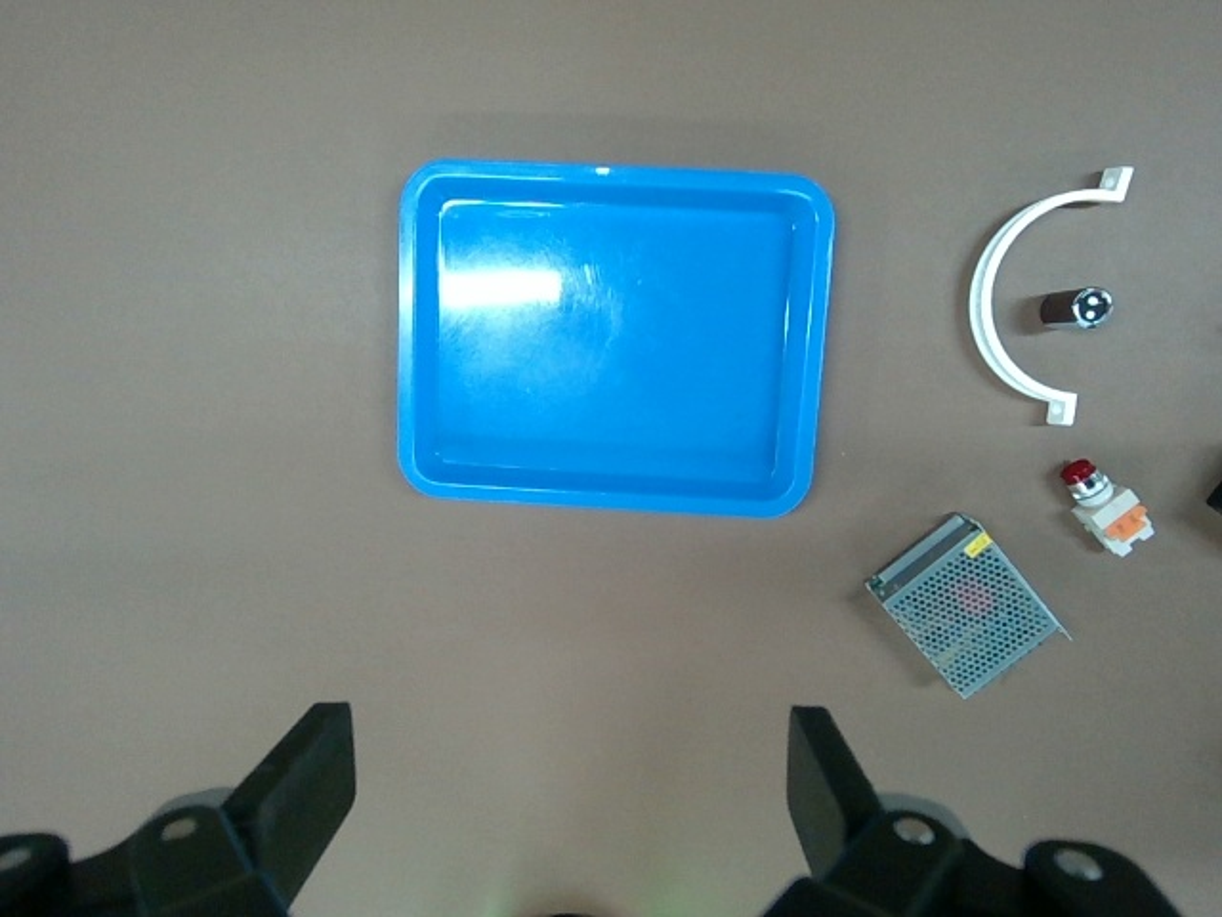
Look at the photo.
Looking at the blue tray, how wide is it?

~33.4 centimeters

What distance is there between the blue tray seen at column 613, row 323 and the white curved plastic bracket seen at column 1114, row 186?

~39.4 centimeters

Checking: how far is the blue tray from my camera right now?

~60.7 centimeters

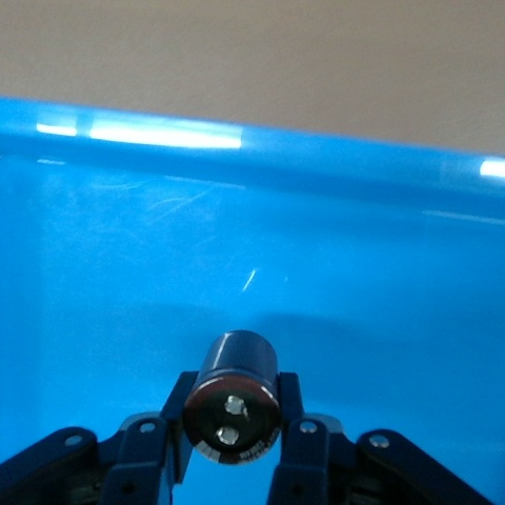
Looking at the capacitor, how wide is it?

~2.7 centimeters

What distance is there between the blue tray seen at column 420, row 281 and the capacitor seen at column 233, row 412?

~11.1 centimeters

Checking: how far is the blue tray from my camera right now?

~19.0 centimeters

